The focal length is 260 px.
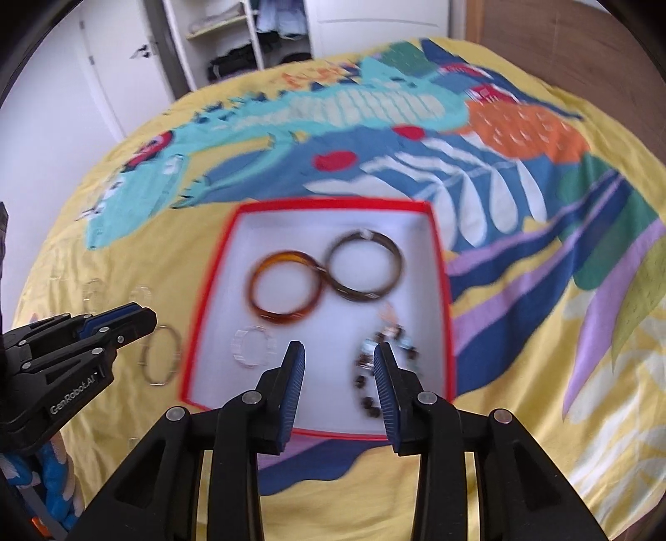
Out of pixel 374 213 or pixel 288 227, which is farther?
pixel 288 227

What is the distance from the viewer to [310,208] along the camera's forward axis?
9.87 inches

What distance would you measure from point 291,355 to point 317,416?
109 millimetres

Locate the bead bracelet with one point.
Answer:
[360,380]

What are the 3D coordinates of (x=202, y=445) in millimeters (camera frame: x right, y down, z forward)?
(-44, 52, 62)

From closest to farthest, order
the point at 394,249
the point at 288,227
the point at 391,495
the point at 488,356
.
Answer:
the point at 391,495 → the point at 488,356 → the point at 394,249 → the point at 288,227

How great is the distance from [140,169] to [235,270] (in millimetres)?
497

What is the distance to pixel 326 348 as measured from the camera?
0.209 metres

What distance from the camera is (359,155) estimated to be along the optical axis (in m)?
0.328

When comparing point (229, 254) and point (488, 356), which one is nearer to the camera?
point (488, 356)

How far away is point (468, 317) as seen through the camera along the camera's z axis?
0.202m

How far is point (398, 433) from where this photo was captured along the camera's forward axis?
0.218 feet

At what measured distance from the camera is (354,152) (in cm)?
33.5

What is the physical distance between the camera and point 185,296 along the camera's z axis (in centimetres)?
24.7

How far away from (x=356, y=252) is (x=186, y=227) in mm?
233

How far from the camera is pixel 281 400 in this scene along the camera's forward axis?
0.253 ft

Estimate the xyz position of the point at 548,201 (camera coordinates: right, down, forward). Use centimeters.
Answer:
(27.3, -10.7, 23.8)

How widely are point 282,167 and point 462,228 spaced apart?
0.251 meters
